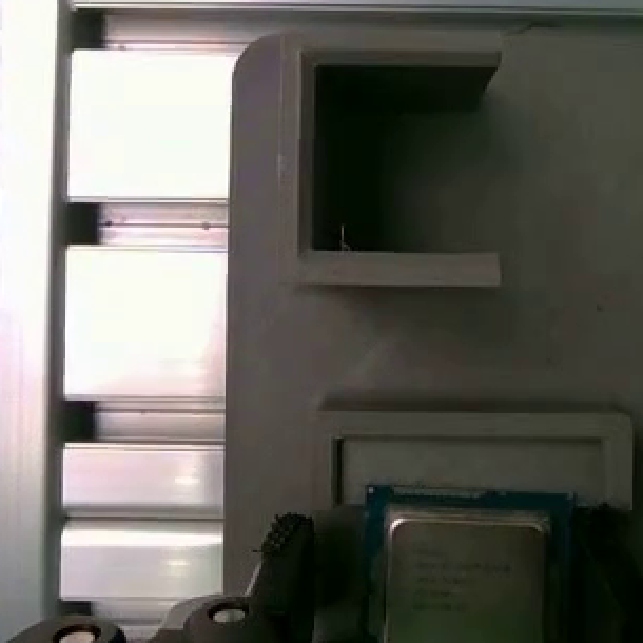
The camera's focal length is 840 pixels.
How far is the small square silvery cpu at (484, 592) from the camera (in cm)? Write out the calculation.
Actual size ≈ 3.5 cm
Edges: (369, 587), (563, 596)
Size in the image = √((563 − 369)² + (596 − 587)²) = 194 px
Distance = focal length × actual size / size in the image = 840 × 3.5 / 194 = 15.2 cm
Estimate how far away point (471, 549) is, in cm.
14.7
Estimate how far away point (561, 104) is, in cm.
16.5
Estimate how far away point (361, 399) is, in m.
0.162
